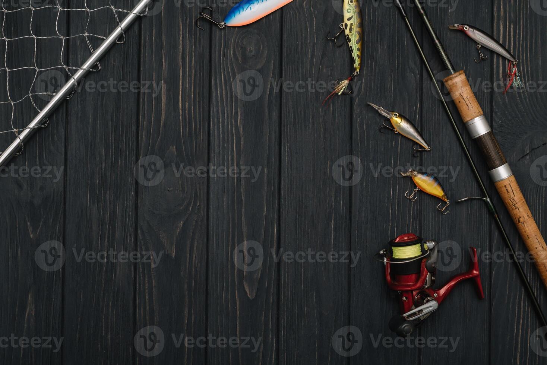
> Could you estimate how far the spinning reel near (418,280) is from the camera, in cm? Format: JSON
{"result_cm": 79}
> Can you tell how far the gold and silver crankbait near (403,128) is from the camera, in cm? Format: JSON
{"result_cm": 82}
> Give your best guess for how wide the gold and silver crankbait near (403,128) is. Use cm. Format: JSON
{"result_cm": 2}
